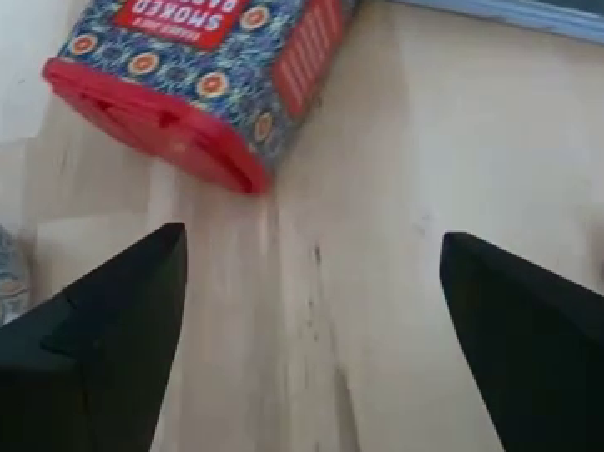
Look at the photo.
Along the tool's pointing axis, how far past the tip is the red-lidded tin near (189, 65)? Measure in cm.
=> About 4.5 cm.
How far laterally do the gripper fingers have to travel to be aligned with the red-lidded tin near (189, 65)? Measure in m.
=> Left 0.031 m.
